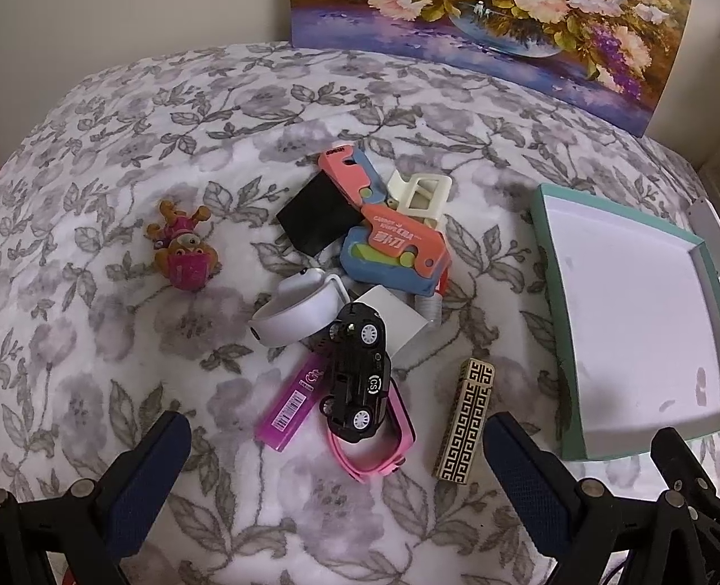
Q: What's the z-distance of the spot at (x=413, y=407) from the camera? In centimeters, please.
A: 21.3 cm
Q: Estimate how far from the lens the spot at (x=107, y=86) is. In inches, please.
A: 16.3 in
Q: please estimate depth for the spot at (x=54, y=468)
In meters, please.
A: 0.167 m
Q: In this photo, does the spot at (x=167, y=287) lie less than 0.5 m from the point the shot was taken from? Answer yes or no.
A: yes
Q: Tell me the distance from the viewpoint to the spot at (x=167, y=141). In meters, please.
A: 0.324 m
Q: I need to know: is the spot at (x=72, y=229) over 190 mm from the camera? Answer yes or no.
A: yes
